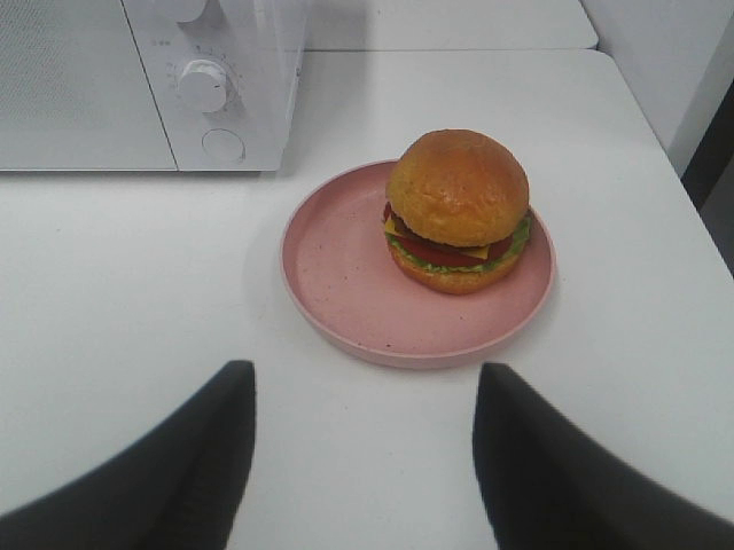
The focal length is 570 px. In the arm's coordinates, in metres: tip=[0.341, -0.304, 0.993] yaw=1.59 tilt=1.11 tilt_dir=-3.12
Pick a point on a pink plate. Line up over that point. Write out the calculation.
Pink plate: at (345, 276)
Where the gripper would land: below the image
Error right in the image ~ -0.009 m
Error up in the image ~ 0.242 m
Image right, in the arm's axes = (cos(yaw), sin(yaw)) = (cos(1.59), sin(1.59)) = (-0.019, 1.000)
Image up, in the arm's axes = (-sin(yaw), cos(yaw)) = (-1.000, -0.019)
Move = error right * image right + error up * image up = -0.009 * (-0.019, 1.000) + 0.242 * (-1.000, -0.019) = (-0.242, -0.014) m
New position = tip + move = (0.341, -0.304) + (-0.242, -0.014) = (0.099, -0.318) m
Distance to move = sqrt((-0.242)**2 + (-0.014)**2) = 0.242 m
Lined up before the move (within 0.02 m)? 0.242 >= 0.02, so no
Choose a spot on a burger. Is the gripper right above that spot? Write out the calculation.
Burger: at (458, 209)
Where the gripper would land: below the image
Error right in the image ~ 0.068 m
Error up in the image ~ 0.230 m
Image right, in the arm's axes = (cos(yaw), sin(yaw)) = (cos(1.59), sin(1.59)) = (-0.019, 1.000)
Image up, in the arm's axes = (-sin(yaw), cos(yaw)) = (-1.000, -0.019)
Move = error right * image right + error up * image up = 0.068 * (-0.019, 1.000) + 0.230 * (-1.000, -0.019) = (-0.231, 0.064) m
New position = tip + move = (0.341, -0.304) + (-0.231, 0.064) = (0.110, -0.240) m
Distance to move = sqrt((-0.231)**2 + 0.064**2) = 0.240 m
Lined up (within 0.02 m)? 0.240 >= 0.02, so no
